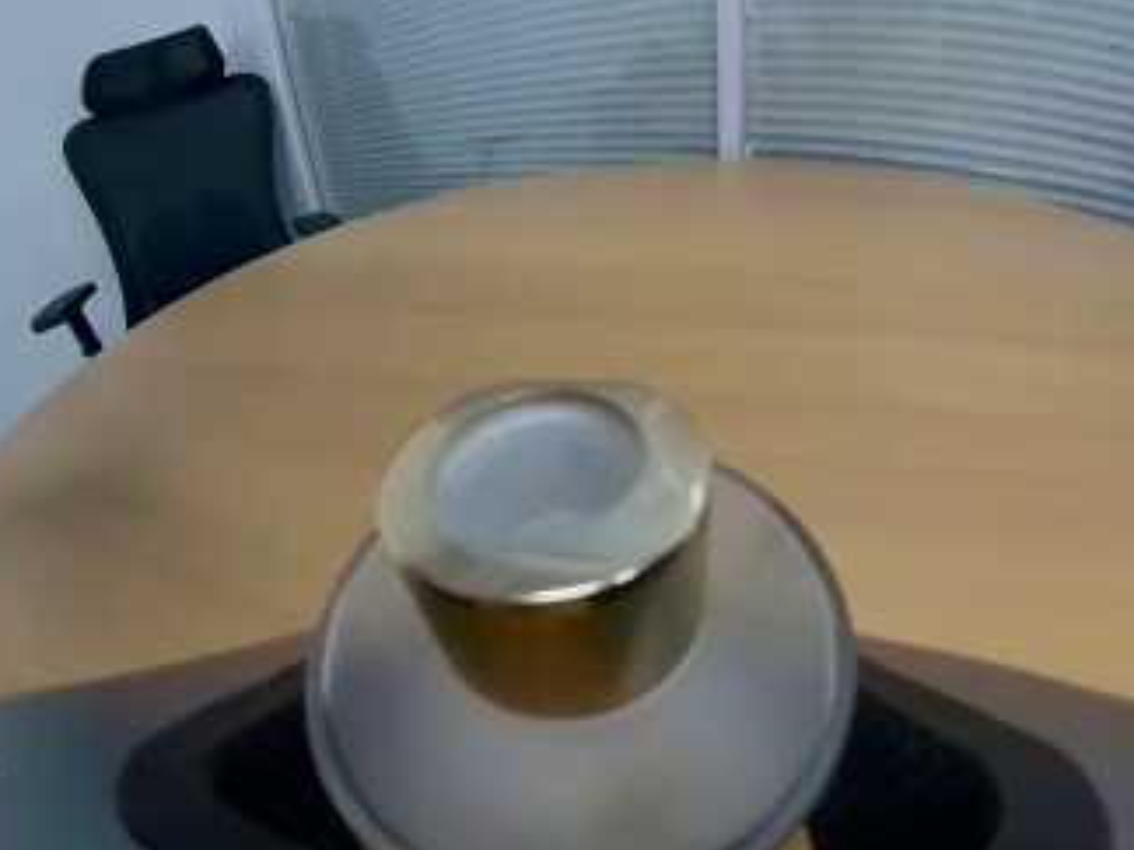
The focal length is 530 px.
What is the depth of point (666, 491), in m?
0.066
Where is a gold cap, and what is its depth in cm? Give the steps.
Pixel: (544, 515)
Opposite edges: (386, 550), (701, 550)
Apparent size = 701 - 386 = 315 px
Actual size ≈ 4.1 cm
Depth = focal length * actual size / apparent size = 530 * 4.1 / 315 = 6.9 cm
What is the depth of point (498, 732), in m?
0.070
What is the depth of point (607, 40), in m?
0.730
